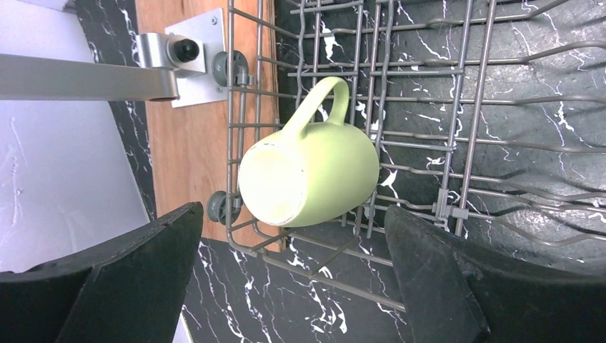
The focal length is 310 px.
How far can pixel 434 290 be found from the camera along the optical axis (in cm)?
9.8

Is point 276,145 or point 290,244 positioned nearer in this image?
point 276,145

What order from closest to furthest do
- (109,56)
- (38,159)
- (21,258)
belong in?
(21,258) < (38,159) < (109,56)

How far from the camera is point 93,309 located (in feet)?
0.225

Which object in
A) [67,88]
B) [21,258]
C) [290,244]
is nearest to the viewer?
[67,88]

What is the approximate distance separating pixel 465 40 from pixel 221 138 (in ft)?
0.856

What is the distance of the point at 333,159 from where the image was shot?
0.210m

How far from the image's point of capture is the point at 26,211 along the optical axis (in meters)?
0.426

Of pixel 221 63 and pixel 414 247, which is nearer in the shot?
pixel 414 247

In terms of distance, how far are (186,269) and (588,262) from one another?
0.262m

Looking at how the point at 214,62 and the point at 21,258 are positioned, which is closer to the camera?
the point at 214,62

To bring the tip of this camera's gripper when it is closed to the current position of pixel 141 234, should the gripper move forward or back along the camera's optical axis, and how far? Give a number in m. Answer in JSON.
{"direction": "back", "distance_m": 0.049}

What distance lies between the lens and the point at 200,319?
452mm

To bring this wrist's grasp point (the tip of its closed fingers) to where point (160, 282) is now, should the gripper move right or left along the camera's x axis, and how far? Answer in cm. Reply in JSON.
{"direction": "left", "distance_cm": 4.4}

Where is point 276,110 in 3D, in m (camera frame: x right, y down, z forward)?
(-0.022, -0.067, 0.324)

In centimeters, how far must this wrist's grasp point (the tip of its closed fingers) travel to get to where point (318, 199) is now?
5.1

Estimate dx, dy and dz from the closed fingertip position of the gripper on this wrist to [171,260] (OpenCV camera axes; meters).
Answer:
(-0.043, 0.014, -0.037)

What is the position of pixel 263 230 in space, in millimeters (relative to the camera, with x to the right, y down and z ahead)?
(-37, 60, 334)

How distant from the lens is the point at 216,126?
36.5 centimetres

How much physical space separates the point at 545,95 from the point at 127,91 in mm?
338

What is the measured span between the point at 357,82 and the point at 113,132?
1.424ft

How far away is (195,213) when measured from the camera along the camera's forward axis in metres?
0.139

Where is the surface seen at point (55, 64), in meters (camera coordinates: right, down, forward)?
(-0.183, -0.083, 0.231)

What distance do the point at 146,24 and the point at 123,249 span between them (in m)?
0.421

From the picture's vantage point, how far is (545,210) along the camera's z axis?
0.219m

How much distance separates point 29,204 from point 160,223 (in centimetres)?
45.9

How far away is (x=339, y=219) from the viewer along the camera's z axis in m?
0.304
